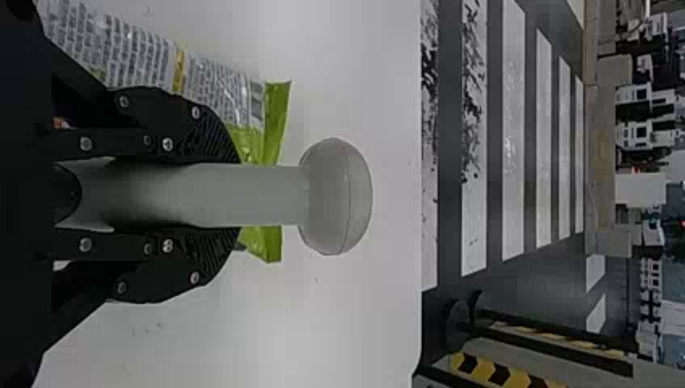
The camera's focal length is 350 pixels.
[request] Looking at this photo, what's the depth of pixel (651, 256)? Tell me briefly.
[reply] Approximately 11.0 m.
[request] Looking at this photo, what's the depth of pixel (626, 165)? Tell me briefly.
[reply] Approximately 7.5 m.
[request] Looking at this photo, what's the depth of pixel (107, 37)? Tell me briefly.
[reply] Approximately 0.2 m.
[request] Looking at this photo, what's the depth of pixel (564, 16)? Tell me briefly.
[reply] Approximately 4.4 m.
[request] Looking at this photo, what's the depth of pixel (479, 55)? Tell me briefly.
[reply] Approximately 2.5 m.
